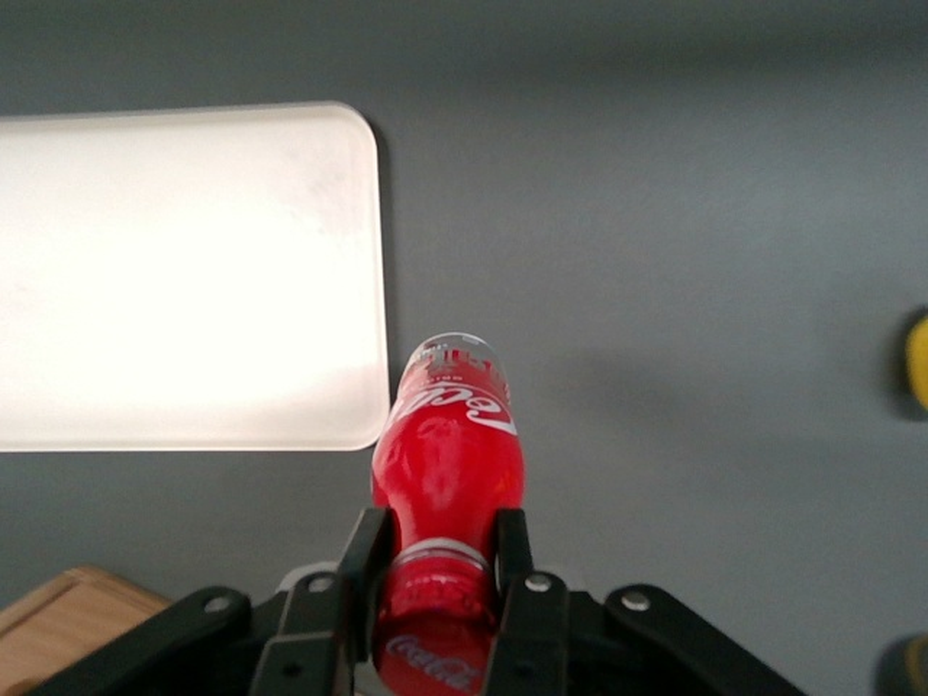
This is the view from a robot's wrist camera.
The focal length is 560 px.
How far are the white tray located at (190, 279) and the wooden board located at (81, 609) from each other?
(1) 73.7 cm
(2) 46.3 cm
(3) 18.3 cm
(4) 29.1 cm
4
